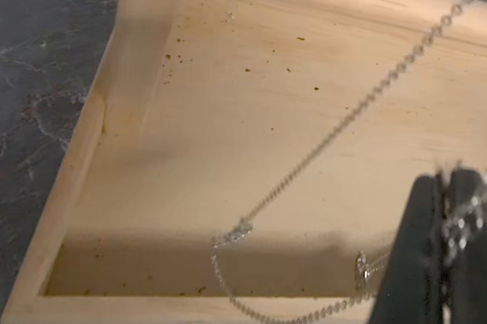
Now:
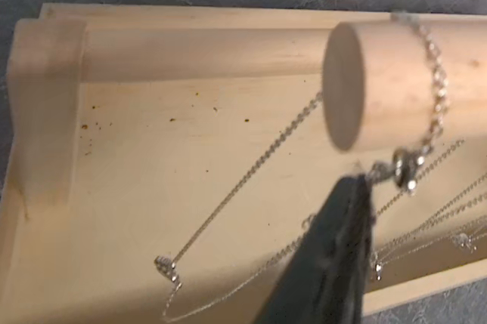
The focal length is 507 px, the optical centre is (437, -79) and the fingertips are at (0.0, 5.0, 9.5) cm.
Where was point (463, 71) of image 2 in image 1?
out of view
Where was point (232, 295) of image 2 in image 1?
[281, 264]
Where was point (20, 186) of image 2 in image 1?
[105, 93]
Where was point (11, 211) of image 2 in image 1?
[92, 117]
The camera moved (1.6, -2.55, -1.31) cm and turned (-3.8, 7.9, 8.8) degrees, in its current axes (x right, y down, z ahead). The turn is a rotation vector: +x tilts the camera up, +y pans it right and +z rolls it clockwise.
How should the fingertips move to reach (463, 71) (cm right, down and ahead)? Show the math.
Same point in image 1: out of view, so can't triangulate
Estimated depth ≈ 7.5 cm
Right of the camera = (x - centre x) · depth / focal length = (463 - 437) · 7.5 / 507 = 0.4 cm
Down from the camera = (y - centre y) · depth / focal length = (71 - (-79)) · 7.5 / 507 = 2.2 cm
From the fingertips = (right, down, depth) - fingertips = (0.4, 2.2, 7.5) - (0.0, 5.0, 9.5) = (0.4, -2.8, -2.0) cm
If I closed now, would that point be between the fingertips? no
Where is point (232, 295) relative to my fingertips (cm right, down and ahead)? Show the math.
Same point in image 1: (281, 264)
Lens distortion: small, but non-square pixels can throw off triangulation
Estimated depth ≈ 24.2 cm
Right of the camera ≈ -9.8 cm
Down from the camera ≈ 16.8 cm
From the fingertips = (right, down, depth) - fingertips = (-9.8, 16.8, 24.2) - (0.0, 5.0, 9.5) = (-9.8, 11.8, 14.7) cm
If I closed now, would that point be between the fingertips? no
